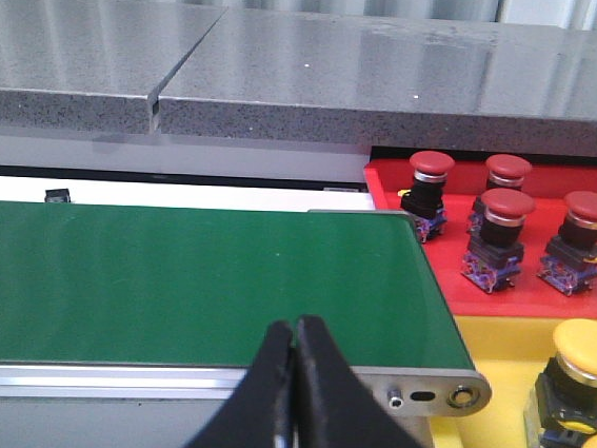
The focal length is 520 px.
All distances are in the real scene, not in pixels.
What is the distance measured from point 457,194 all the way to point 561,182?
4.27 inches

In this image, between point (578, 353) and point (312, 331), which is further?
point (578, 353)

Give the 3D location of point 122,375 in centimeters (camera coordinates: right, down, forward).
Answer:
(-8.2, 7.1, 24.4)

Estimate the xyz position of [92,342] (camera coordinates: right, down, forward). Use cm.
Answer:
(-10.1, 5.8, 25.5)

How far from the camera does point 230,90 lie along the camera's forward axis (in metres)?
0.532

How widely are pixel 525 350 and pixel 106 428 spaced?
26.4 cm

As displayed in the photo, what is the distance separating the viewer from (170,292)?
291mm

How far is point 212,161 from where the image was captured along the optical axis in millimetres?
551

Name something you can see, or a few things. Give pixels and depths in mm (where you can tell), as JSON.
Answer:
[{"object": "yellow tray", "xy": [486, 430], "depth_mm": 305}, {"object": "red tray", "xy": [391, 187]}]

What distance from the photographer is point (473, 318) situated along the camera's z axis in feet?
1.141

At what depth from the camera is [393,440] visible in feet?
0.228

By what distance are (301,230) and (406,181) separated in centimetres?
23.3

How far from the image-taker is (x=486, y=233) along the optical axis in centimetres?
40.3

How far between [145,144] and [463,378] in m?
0.404

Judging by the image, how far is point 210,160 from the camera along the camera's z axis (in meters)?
0.550

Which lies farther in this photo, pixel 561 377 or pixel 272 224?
pixel 272 224

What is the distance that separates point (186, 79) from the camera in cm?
55.7

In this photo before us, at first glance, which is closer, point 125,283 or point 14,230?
point 125,283
